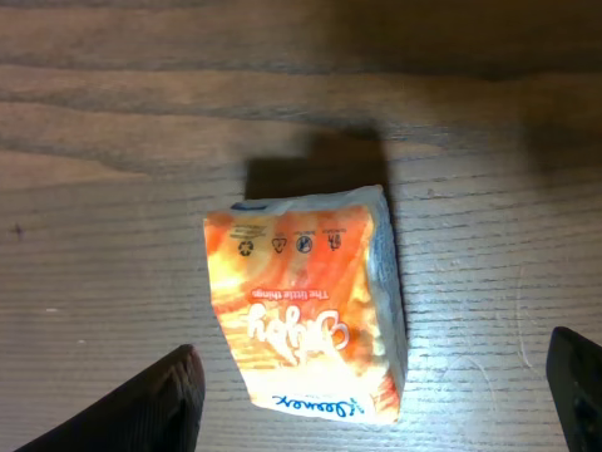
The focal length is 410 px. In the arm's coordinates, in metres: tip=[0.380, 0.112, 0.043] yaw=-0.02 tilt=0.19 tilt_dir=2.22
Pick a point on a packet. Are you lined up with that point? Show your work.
Packet: at (299, 250)
Going straight down, the gripper lands at: (372, 327)
Gap right in the picture ≈ -0.019 m
Gap up in the picture ≈ 0.022 m
Picture right, in the arm's axes = (cos(yaw), sin(yaw)) = (cos(-0.02), sin(-0.02)) = (1.000, -0.020)
Picture up, in the arm's axes = (-sin(yaw), cos(yaw)) = (0.020, 1.000)
Move = gap right × picture right + gap up × picture up = -0.019 × (1.000, -0.020) + 0.022 × (0.020, 1.000) = (-0.019, 0.022) m
Target = tip + move = (0.380, 0.112) + (-0.019, 0.022) = (0.361, 0.134) m
Distance to move = √((-0.019)² + 0.022²) = 0.029 m
Lined up (within 0.02 m)? 0.029 ≥ 0.02, so no
